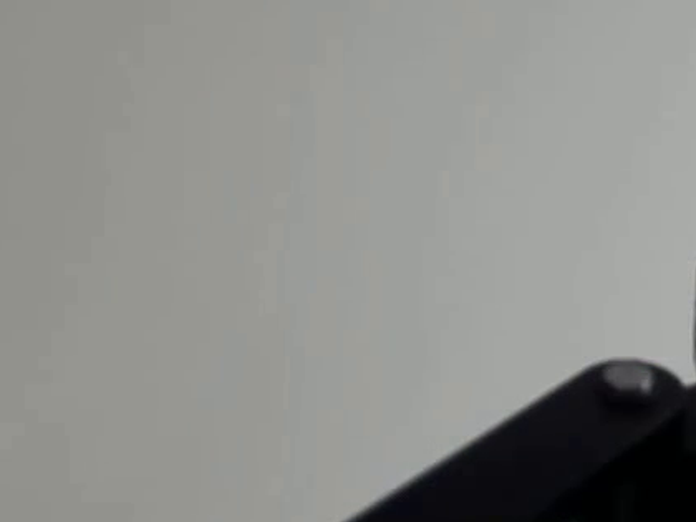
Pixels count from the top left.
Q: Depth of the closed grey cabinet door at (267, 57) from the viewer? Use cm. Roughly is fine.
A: 51 centimeters
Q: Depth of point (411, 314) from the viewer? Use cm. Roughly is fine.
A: 46 centimeters
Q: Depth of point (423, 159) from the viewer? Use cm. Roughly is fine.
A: 49 centimeters
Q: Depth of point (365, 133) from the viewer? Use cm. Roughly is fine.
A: 49 centimeters
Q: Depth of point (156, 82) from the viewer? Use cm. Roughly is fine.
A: 51 centimeters
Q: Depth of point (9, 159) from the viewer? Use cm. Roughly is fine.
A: 50 centimeters
